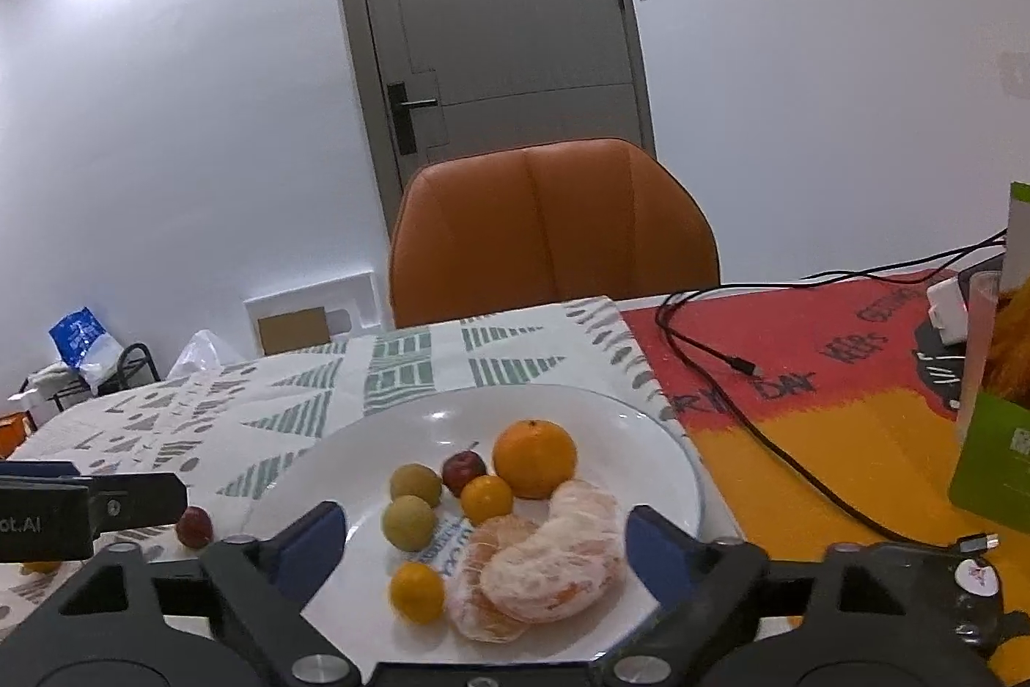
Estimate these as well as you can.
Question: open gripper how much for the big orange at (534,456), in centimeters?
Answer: 3.9 cm

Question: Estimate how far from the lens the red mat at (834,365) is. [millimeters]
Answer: 352 mm

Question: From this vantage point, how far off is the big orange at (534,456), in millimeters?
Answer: 261 mm

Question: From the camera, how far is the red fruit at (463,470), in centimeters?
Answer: 27.7 cm

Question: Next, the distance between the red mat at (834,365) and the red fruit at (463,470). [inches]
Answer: 11.4 in

